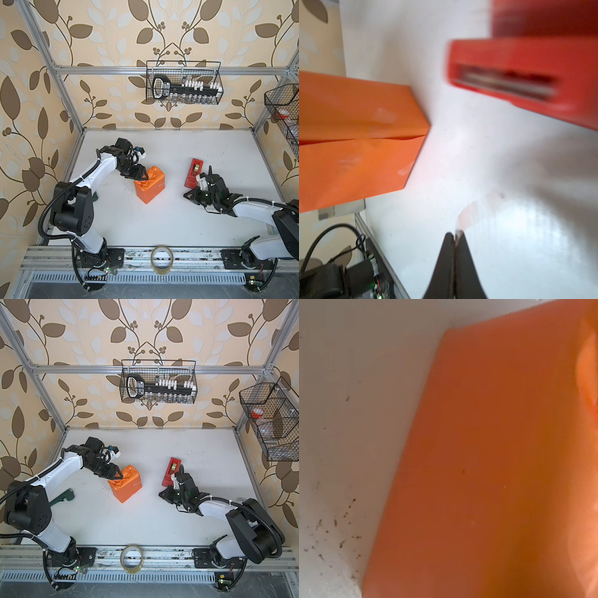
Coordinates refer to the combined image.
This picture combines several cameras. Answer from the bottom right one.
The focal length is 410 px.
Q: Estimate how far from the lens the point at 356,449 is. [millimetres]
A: That's 194 millimetres.
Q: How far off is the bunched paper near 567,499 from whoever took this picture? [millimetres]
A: It's roughly 79 millimetres from the lens.
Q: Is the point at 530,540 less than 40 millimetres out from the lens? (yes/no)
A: no
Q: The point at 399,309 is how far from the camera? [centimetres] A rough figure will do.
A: 19 centimetres from the camera.
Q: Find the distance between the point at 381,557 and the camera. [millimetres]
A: 180 millimetres from the camera.
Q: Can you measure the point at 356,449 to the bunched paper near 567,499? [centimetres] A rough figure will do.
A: The distance is about 13 centimetres.
